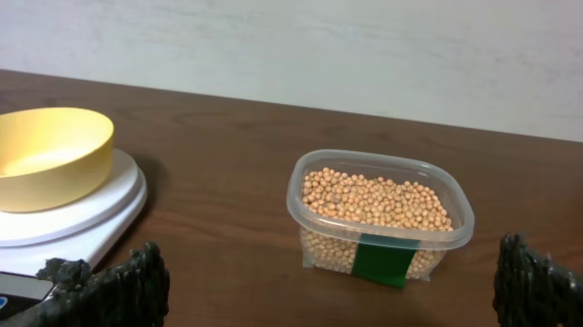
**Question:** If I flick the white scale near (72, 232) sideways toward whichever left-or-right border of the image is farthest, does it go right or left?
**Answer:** Right

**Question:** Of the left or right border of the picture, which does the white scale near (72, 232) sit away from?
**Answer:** Right

